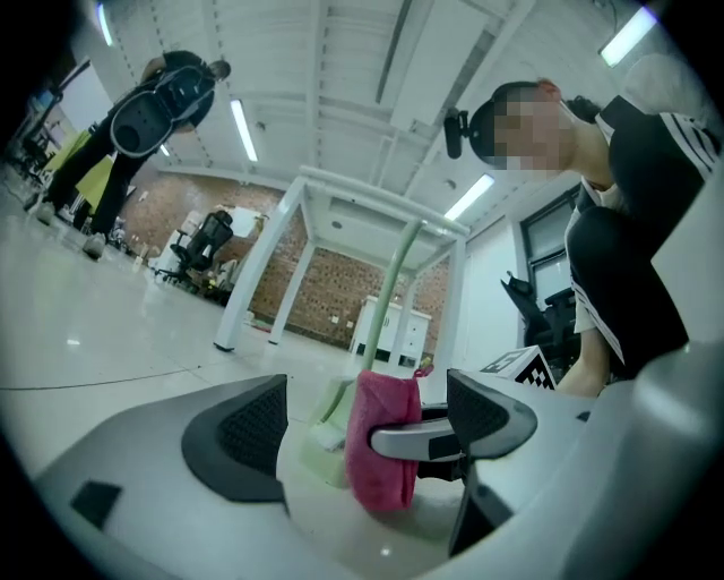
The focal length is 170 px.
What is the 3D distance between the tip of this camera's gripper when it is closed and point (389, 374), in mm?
1028

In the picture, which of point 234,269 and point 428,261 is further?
point 234,269

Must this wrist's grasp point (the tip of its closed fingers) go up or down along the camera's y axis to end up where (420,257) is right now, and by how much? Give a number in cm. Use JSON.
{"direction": "up", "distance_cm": 24.0}

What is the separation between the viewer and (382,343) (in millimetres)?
2243

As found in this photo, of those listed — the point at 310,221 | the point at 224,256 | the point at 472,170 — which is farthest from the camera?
the point at 224,256

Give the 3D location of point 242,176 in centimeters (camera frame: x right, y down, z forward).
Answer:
(-283.6, -255.0, 287.5)

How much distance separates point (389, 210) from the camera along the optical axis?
26.26 inches

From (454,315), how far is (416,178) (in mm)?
2662

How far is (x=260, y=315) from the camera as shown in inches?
94.01

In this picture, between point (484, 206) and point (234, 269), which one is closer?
point (234, 269)

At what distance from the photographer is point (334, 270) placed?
9.319ft

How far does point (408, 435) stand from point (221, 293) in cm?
272.8

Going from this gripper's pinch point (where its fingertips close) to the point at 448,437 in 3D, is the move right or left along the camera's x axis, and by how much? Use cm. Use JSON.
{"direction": "right", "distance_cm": 6.0}

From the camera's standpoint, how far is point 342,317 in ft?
8.765

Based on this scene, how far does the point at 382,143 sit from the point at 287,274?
95.38 inches

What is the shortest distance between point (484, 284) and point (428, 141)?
8.045ft

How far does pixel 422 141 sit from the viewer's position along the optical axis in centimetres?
196.7

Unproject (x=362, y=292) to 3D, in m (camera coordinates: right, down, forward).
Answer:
(-0.122, 0.041, 2.850)

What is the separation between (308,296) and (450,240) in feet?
7.757

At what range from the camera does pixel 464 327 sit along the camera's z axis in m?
2.812

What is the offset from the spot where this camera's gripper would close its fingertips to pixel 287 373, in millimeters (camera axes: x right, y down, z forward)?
(-280, 222, 395)

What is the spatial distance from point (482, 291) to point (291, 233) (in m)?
3.497

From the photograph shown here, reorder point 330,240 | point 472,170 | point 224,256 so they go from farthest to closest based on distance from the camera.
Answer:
point 224,256 → point 472,170 → point 330,240

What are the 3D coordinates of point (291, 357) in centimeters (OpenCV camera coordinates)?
(-37.3, 31.8, 74.1)

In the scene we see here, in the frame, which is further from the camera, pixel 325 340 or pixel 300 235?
pixel 300 235

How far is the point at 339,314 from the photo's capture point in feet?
8.787

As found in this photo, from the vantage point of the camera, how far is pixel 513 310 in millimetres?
1922
